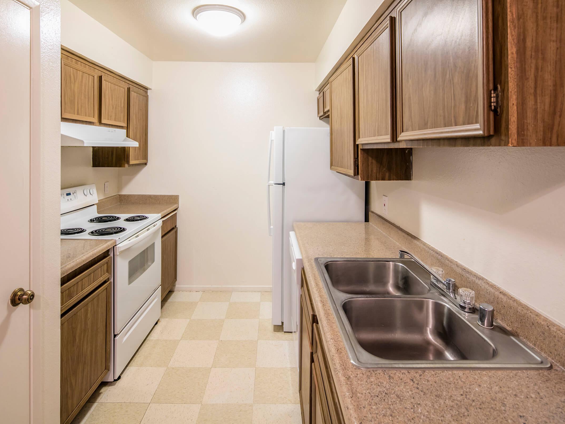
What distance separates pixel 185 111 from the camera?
3640 millimetres

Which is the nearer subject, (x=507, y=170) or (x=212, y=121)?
(x=507, y=170)

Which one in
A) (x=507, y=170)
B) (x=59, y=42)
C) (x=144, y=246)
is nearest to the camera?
(x=507, y=170)

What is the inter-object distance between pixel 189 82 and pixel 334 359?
3.37 metres

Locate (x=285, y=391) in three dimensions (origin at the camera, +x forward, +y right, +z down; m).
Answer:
(2.14, 0.01, 1.07)

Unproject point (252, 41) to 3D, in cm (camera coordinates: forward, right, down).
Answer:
(298, -25, -142)

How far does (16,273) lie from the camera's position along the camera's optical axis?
3.95 ft

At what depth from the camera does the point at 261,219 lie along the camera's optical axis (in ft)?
12.3

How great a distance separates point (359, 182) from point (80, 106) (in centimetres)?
205

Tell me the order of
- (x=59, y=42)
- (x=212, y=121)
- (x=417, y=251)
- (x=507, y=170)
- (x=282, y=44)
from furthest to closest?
(x=212, y=121) → (x=282, y=44) → (x=417, y=251) → (x=59, y=42) → (x=507, y=170)

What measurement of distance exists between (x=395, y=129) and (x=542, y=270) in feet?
2.29

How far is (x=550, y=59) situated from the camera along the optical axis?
720 mm

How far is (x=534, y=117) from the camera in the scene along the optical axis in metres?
0.72

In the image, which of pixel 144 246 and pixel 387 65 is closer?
pixel 387 65

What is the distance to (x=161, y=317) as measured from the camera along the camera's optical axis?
314cm

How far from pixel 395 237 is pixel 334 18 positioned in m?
1.54

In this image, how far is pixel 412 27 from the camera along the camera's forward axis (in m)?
1.20

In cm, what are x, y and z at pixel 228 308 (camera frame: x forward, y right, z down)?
(339, -52, 91)

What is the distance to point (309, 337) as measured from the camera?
1.49m

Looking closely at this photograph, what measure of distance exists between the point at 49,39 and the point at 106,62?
4.84 feet

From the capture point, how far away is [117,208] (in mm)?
3370

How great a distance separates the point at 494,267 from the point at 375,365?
2.00ft

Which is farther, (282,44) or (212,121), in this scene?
(212,121)
